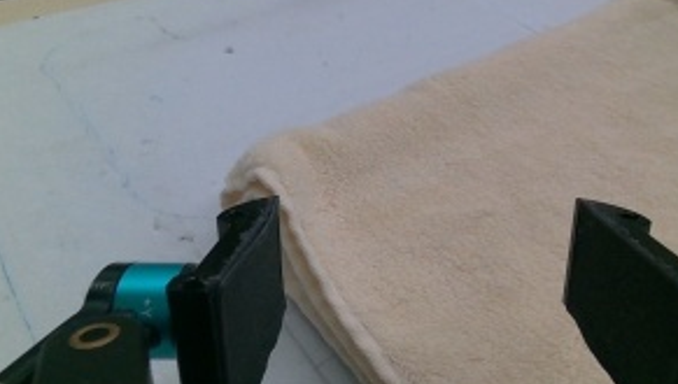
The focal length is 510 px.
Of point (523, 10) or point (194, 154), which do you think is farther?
point (523, 10)

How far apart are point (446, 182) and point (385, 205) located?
0.029m

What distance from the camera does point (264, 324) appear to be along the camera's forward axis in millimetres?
91

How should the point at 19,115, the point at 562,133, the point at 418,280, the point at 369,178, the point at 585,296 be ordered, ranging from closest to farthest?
the point at 585,296
the point at 418,280
the point at 369,178
the point at 562,133
the point at 19,115

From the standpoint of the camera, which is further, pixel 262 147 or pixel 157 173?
pixel 157 173

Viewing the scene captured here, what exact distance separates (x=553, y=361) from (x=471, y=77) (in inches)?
5.52

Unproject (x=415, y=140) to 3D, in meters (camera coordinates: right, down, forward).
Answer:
(0.034, -0.022, 0.218)

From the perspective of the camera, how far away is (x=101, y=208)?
220 millimetres

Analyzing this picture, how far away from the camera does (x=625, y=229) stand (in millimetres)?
82

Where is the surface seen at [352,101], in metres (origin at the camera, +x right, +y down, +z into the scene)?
(0.008, -0.050, 0.280)

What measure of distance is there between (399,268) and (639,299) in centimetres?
11.0

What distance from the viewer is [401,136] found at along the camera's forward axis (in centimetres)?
21.8

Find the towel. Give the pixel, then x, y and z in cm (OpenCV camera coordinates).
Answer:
(606, 129), at (12.9, -3.0, 23.5)

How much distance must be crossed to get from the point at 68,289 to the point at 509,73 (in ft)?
0.714

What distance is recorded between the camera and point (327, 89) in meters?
0.286

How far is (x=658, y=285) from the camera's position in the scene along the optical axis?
0.070 meters

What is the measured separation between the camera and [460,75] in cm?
24.6

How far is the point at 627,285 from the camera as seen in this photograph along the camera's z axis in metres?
0.078
